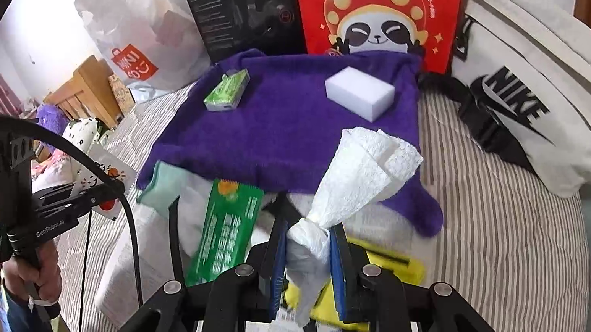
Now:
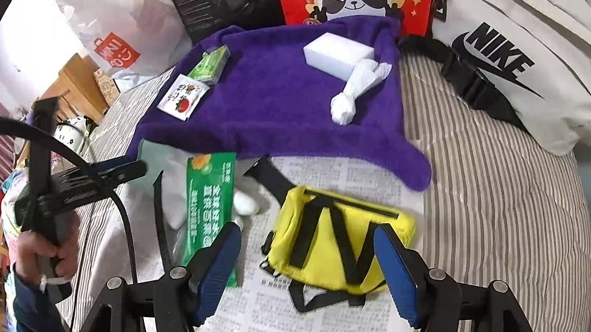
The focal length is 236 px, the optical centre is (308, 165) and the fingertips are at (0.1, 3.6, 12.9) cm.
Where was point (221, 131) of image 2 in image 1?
[241, 161]
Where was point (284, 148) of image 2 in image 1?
[304, 185]
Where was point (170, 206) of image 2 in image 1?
[185, 232]
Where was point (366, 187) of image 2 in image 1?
[380, 230]
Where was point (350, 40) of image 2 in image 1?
[371, 76]
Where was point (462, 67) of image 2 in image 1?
[479, 110]
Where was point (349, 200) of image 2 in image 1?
[363, 244]
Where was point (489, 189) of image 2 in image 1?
[495, 233]
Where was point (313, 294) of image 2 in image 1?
out of view
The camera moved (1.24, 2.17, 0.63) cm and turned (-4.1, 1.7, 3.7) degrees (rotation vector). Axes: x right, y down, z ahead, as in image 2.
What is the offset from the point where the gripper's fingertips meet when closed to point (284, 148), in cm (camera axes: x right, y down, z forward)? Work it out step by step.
Same point in image 1: (304, 185)
Lens distortion: small
Without the rotation = (304, 185) rotated by (4.1, -1.7, -3.7) degrees = (298, 169)
Parallax in y = 169 − 148 = 21 px
Pixels from centre = 169 − 165 = 4 px
Depth = (focal length × move down − pixels from centre × move ahead) / parallax = (236 × 2.17 − 4 × 0.63) / 21 = (512.12 − 2.52) / 21 = 509.6 / 21 = 24.3 cm
Right of the camera = (x − centre x) × depth / focal length = (284 − 308) × 24.3 / 236 = -2.5 cm
Down from the camera = (y − centre y) × depth / focal length = (148 − 165) × 24.3 / 236 = -1.8 cm
Offset = (right, down, depth) − fingertips = (-2.5, -1.8, 24.3) − (0.1, 3.6, 12.9) = (-2.6, -5.4, 11.4) cm
Would closing now pinch that exact spot? no
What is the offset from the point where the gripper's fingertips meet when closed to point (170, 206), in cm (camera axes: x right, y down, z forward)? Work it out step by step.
Same point in image 1: (185, 232)
Lens distortion: too large to triangulate
Depth by eye ≈ 20.9 cm
Right of the camera ≈ -14.1 cm
Down from the camera ≈ 4.2 cm
Offset = (right, down, depth) − fingertips = (-14.1, 4.2, 20.9) − (0.1, 3.6, 12.9) = (-14.2, 0.6, 8.0) cm
Would closing now pinch that exact spot? no
